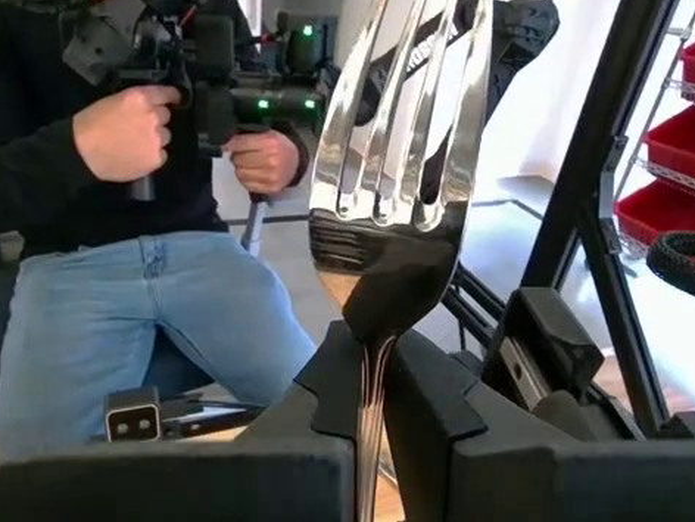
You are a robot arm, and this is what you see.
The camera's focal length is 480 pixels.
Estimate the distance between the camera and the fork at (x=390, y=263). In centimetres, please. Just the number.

7.9

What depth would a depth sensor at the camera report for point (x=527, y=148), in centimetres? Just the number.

305.0

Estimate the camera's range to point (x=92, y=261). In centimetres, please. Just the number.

81.5

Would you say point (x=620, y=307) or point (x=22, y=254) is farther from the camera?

point (x=22, y=254)

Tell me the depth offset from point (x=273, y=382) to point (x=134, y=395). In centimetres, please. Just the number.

-39.0

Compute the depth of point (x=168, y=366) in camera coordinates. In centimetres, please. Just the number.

86.1

